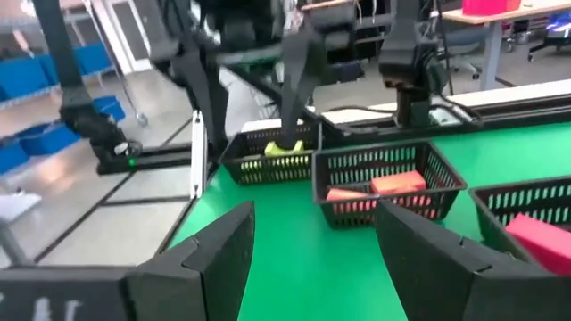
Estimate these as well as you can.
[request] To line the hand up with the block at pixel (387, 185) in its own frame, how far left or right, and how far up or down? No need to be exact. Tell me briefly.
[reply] Move 0.11m right and 0.09m down.
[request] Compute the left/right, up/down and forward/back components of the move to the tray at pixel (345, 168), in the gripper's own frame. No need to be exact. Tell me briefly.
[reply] Go 0.07m right, 0.09m down and 0.26m forward.
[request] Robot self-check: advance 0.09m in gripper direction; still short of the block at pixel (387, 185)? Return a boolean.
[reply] True
